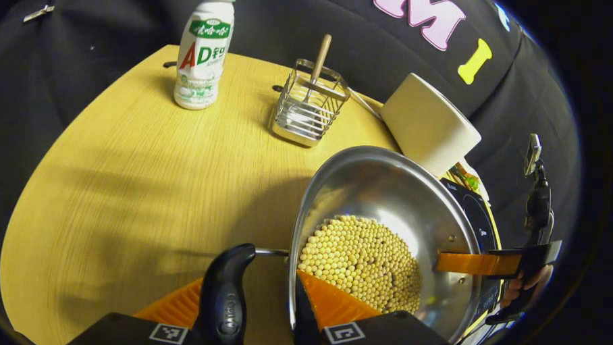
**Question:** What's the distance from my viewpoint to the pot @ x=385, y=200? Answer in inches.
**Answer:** About 11 in.

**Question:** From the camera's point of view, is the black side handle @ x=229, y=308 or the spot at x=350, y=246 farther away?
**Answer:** The spot at x=350, y=246.

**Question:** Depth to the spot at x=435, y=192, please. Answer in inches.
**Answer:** About 10 in.

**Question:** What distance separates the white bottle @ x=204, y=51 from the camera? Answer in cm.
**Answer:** About 20 cm.

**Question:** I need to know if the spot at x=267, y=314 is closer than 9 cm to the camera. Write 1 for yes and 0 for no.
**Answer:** 0

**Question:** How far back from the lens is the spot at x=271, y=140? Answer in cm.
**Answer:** About 28 cm.

